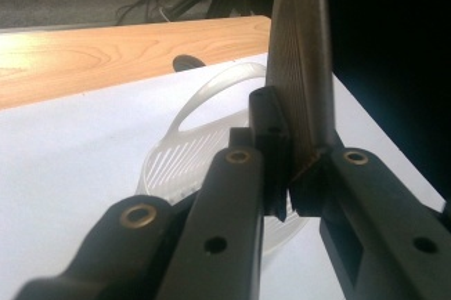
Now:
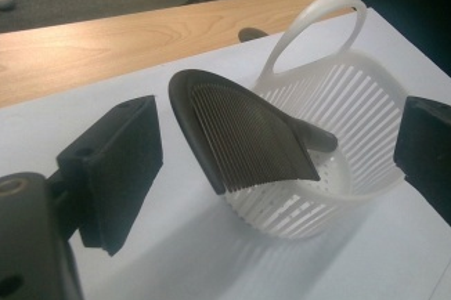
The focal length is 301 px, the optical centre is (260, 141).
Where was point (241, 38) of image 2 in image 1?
[175, 66]
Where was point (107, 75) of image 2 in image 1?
[19, 99]
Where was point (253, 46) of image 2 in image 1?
[186, 77]
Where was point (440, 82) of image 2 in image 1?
[361, 120]
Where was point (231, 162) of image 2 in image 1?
on the gripper
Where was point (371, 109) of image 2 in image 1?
hidden
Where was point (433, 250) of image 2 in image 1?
[333, 284]
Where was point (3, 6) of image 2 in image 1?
out of view
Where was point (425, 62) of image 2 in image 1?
[350, 101]
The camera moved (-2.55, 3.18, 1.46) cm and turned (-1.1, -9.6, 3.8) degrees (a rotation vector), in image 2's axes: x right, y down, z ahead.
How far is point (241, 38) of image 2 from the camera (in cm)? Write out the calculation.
In image 1: (175, 66)
Lens distortion: small
Corrected for the turn = (175, 66) rotated by (1.1, 9.6, -3.8) degrees = (222, 66)
Parallax in y = 66 - 38 = 28 px
Pixels from centre = 66 - 141 = -75 px
Depth = (focal length × move down - pixels from centre × move ahead) / parallax = (301 × 3.18 - (-75) × 1.46) / 28 = (957.18 - (-109.5)) / 28 = 1066.68 / 28 = 38.1 cm
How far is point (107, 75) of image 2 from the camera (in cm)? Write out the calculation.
In image 1: (19, 99)
Lens distortion: small
Corrected for the turn = (19, 99) rotated by (1.1, 9.6, -3.8) degrees = (90, 111)
Parallax in y = 111 - 75 = 36 px
Pixels from centre = 111 - 141 = -30 px
Depth = (focal length × move down - pixels from centre × move ahead) / parallax = (301 × 3.18 - (-30) × 1.46) / 36 = (957.18 - (-43.8)) / 36 = 1000.98 / 36 = 27.8 cm
